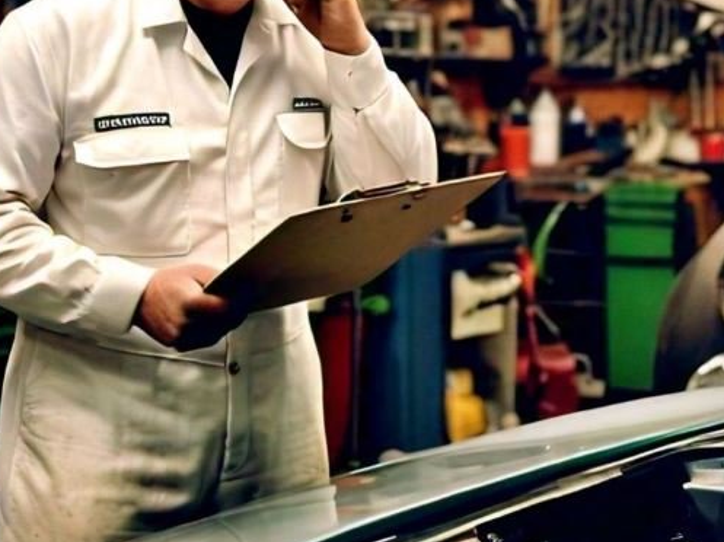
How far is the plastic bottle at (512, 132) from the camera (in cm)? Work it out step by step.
Opposite edges: (514, 97), (514, 176)
Actual size ≈ 30.9 cm
Size in the image = 176 - 97 = 79 px
Focal length ≈ 1620 px
Depth = focal length × actual size / size in the image = 1620 × 30.9 / 79 = 633.6 cm
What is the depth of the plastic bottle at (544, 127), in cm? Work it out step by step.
Opposite edges: (544, 86), (544, 167)
Actual size ≈ 33.4 cm
Size in the image = 167 - 86 = 81 px
Depth = focal length × actual size / size in the image = 1620 × 33.4 / 81 = 668.0 cm
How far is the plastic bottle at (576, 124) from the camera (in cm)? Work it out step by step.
Opposite edges: (575, 99), (574, 153)
Actual size ≈ 22.4 cm
Size in the image = √((575 - 574)² + (153 - 99)²) = 54 px
Depth = focal length × actual size / size in the image = 1620 × 22.4 / 54 = 672.0 cm
